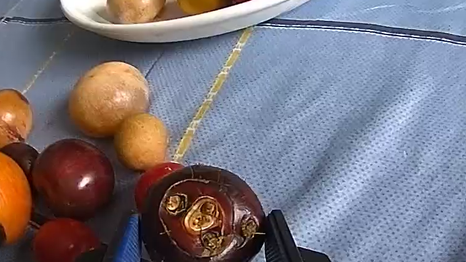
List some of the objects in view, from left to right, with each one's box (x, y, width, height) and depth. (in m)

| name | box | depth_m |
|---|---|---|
| tan potato | [68, 62, 81, 76] | 0.195 |
| tan potato | [114, 113, 54, 58] | 0.175 |

